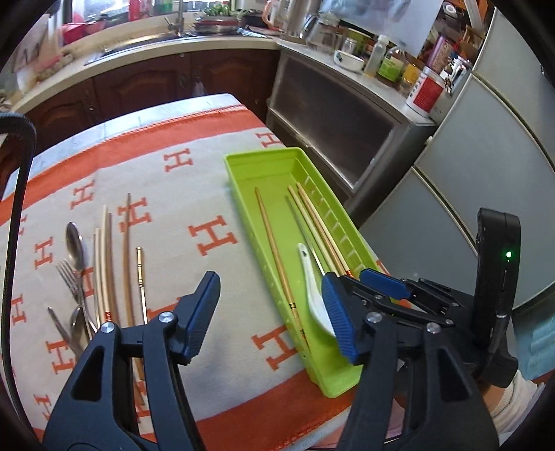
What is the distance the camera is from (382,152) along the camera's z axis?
542 mm

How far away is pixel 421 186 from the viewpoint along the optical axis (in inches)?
19.00

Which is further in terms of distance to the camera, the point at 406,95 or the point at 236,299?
the point at 406,95

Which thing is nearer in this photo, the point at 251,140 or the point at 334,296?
the point at 334,296

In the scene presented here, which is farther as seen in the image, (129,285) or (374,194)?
(374,194)

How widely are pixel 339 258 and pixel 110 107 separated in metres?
0.833

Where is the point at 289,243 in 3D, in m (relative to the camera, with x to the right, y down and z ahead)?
(0.022, 0.032, 0.262)

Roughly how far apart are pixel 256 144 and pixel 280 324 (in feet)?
0.967

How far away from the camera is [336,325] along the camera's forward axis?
0.089m

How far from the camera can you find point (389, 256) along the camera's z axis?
25.71 inches

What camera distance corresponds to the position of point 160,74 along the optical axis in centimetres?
54.9

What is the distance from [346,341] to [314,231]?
20.6 centimetres

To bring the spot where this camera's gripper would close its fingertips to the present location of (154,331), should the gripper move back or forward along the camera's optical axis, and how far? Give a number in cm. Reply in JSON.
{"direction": "back", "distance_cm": 6.7}

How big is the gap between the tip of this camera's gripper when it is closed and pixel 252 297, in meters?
0.102

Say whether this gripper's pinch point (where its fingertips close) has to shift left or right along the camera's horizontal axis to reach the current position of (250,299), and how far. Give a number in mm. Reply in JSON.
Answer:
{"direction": "left", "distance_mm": 22}

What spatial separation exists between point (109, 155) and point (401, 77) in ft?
2.987

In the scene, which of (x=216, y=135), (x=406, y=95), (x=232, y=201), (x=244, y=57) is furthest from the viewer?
(x=244, y=57)

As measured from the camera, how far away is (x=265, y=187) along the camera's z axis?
0.307 m

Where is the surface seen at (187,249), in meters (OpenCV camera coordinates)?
(-0.098, 0.037, 0.232)

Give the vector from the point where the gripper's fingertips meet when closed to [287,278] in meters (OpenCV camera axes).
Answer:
(0.018, 0.035, 0.104)

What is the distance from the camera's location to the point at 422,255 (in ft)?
1.734

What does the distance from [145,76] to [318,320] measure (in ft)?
2.743

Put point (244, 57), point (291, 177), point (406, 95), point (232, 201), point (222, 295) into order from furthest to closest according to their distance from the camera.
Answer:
point (244, 57) > point (406, 95) > point (291, 177) > point (232, 201) > point (222, 295)

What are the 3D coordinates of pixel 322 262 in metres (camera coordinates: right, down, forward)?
(0.063, 0.056, 0.254)

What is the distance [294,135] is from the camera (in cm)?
82.7

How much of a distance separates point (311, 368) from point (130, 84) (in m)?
0.870

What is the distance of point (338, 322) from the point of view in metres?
0.086
